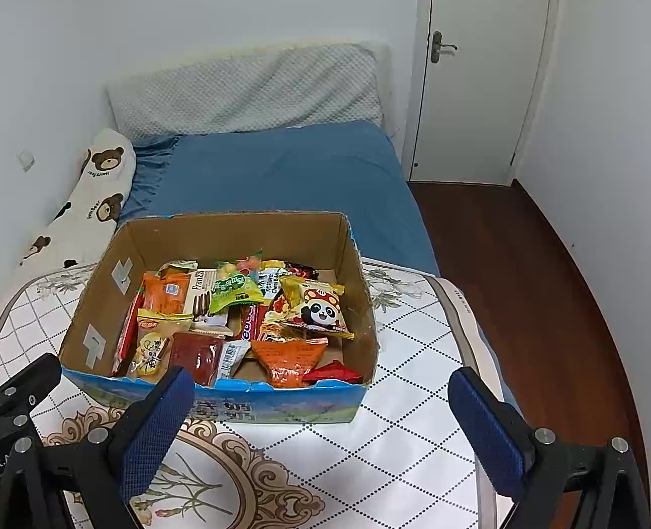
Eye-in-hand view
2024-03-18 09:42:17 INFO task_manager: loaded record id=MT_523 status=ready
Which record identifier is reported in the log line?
The record identifier reported in the log line is MT_523.

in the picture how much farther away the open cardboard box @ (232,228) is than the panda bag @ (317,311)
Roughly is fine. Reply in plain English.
The front-to-back separation from the panda bag @ (317,311) back to the open cardboard box @ (232,228) is 86 millimeters.

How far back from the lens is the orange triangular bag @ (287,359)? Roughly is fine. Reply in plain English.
In camera coordinates, the orange triangular bag @ (287,359) has a depth of 340 millimeters.

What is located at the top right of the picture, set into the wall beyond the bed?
A closed white door

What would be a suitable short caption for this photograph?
Box of packaged snacks in a bedroom

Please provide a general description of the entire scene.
An open cardboard box filled with assorted packaged items rests on a table covered with a white patterned cloth, with black and blue gripper fingers visible at the lower left and lower right. Behind the table is a bed with blue bedding and a bear-print pillow. A closed white door and a dark wooden floor appear on the right side of the room.

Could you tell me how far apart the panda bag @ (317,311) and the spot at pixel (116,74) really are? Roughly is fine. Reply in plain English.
A string stretched from the panda bag @ (317,311) to the spot at pixel (116,74) would measure 1867 millimeters.

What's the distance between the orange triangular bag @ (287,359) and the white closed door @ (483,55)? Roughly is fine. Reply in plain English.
The straight-line distance between the orange triangular bag @ (287,359) and the white closed door @ (483,55) is 1909 millimeters.

